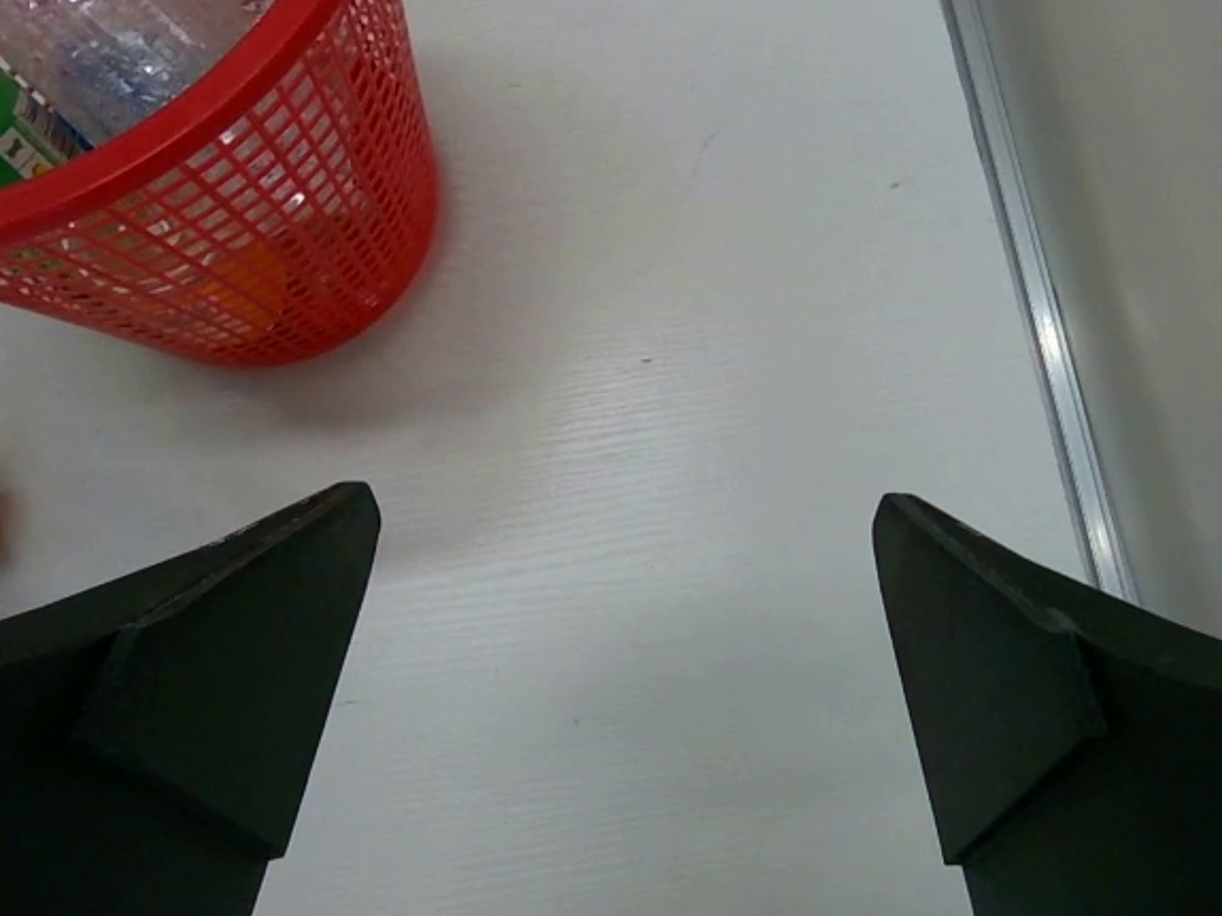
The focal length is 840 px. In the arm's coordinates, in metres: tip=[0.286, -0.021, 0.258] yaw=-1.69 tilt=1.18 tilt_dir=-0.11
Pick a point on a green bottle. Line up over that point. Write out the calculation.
Green bottle: at (26, 139)
Going straight down, the gripper lands at: (649, 606)
Gap right in the picture ≈ -0.226 m
Gap up in the picture ≈ 0.153 m
Picture right, in the arm's axes = (cos(yaw), sin(yaw)) = (cos(-1.69), sin(-1.69)) = (-0.119, -0.993)
Picture up, in the arm's axes = (-sin(yaw), cos(yaw)) = (0.993, -0.119)
Move = gap right × picture right + gap up × picture up = -0.226 × (-0.119, -0.993) + 0.153 × (0.993, -0.119) = (0.179, 0.206) m
Goal = tip + move = (0.286, -0.021) + (0.179, 0.206) = (0.465, 0.185) m
Distance to move = √(0.179² + 0.206²) = 0.273 m
Lined up already (within 0.02 m)? 0.273 ≥ 0.02, so no
